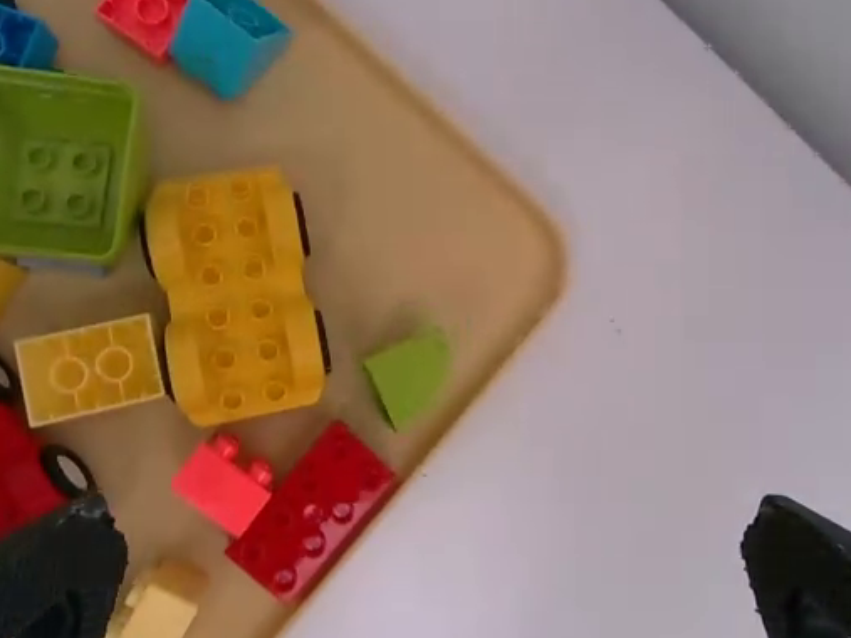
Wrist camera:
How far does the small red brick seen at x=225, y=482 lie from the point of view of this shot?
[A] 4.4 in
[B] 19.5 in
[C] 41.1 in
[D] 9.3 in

[D] 9.3 in

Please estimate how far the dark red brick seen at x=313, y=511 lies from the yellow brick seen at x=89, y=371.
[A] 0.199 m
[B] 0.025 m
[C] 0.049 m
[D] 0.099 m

[D] 0.099 m

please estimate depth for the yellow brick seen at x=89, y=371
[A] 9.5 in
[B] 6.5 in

[A] 9.5 in

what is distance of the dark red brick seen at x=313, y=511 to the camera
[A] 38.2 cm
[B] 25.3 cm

[B] 25.3 cm

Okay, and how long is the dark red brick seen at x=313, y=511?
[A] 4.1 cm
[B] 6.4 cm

[B] 6.4 cm

